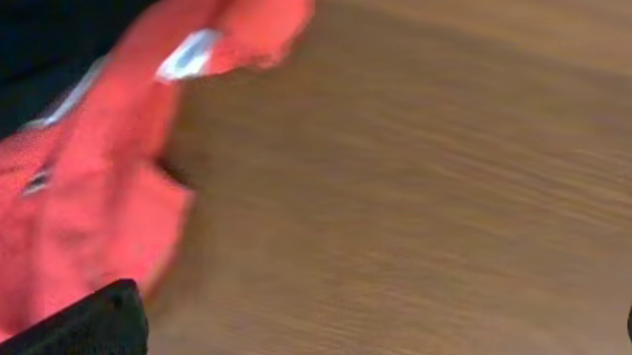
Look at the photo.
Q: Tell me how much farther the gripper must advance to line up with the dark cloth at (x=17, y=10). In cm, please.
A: The dark cloth at (x=17, y=10) is 21.7 cm ahead.
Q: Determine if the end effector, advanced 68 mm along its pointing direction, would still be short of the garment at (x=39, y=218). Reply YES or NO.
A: YES.
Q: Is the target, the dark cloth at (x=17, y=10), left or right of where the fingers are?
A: Left for the dark cloth at (x=17, y=10).
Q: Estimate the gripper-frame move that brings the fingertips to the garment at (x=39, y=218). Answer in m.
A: Move the gripper 0.170 m left, 0.073 m down and 0.125 m forward.
